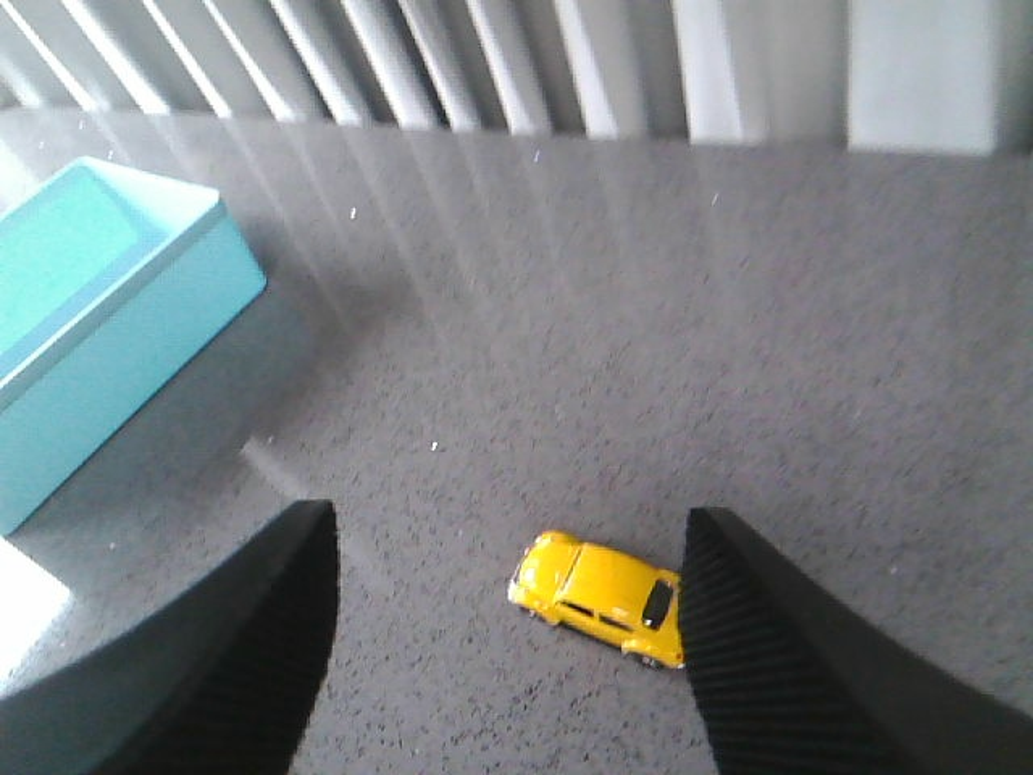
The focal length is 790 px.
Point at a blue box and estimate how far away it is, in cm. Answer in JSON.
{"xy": [167, 278], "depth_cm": 66.3}
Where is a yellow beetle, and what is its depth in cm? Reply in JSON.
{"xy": [589, 588], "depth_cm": 42.3}
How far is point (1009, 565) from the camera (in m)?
0.401
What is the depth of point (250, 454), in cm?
60.4
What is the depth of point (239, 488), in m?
0.586
